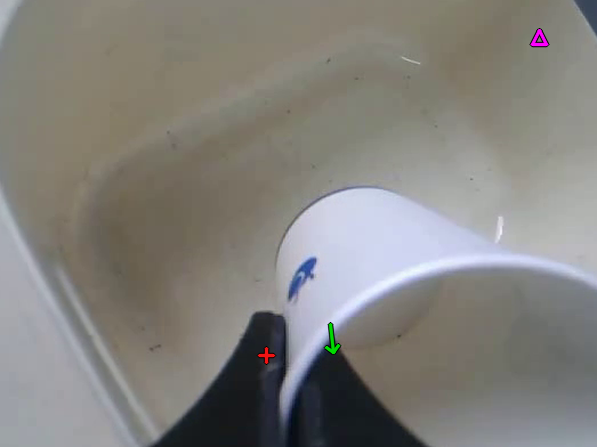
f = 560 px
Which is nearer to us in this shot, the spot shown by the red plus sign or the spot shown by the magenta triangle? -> spot shown by the red plus sign
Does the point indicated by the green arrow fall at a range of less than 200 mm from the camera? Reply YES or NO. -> YES
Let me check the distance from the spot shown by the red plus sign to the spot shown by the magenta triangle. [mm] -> 228
